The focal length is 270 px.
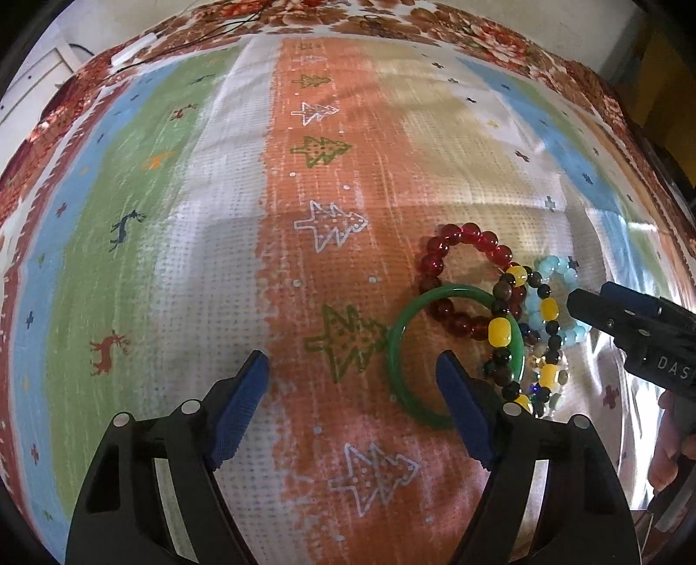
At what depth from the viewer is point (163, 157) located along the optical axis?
0.162 metres

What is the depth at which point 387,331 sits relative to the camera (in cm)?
13.0

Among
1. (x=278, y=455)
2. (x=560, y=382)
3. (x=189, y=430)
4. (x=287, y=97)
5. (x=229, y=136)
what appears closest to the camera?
(x=189, y=430)

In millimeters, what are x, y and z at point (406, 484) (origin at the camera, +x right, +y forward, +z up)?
(25, 98, -92)

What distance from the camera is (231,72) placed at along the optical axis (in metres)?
0.227

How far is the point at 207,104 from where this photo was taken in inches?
7.71

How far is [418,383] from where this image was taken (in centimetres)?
12.2

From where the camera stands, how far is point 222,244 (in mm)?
137

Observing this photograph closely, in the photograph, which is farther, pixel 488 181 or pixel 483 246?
pixel 488 181

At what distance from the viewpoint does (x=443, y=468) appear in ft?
0.338

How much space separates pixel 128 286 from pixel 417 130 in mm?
245

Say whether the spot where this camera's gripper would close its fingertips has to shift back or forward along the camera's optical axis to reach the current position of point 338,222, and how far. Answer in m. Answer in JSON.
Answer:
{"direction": "forward", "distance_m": 0.021}

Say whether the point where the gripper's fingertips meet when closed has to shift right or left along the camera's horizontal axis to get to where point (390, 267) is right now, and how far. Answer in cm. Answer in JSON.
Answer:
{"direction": "right", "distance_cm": 2.1}

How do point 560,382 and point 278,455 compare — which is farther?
point 560,382

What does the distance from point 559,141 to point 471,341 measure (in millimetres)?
347

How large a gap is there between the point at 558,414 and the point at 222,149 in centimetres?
30.0

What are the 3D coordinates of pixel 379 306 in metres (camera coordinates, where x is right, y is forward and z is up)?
(0.014, 0.135, -0.010)

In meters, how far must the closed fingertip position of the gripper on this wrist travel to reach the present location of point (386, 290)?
0.039

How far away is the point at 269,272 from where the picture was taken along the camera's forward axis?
5.27 inches

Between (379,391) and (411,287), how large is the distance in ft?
0.189

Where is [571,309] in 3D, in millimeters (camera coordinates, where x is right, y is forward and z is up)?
(137, 125, -14)

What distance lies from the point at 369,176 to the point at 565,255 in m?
0.166

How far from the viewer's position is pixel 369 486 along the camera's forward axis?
0.097 meters

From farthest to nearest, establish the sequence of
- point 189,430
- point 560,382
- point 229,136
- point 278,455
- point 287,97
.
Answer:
point 287,97
point 229,136
point 560,382
point 278,455
point 189,430

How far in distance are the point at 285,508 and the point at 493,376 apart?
114 mm

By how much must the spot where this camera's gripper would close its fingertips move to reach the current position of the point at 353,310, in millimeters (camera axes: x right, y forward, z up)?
(1, 2, 23)

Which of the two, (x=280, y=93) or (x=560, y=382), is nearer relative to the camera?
(x=560, y=382)
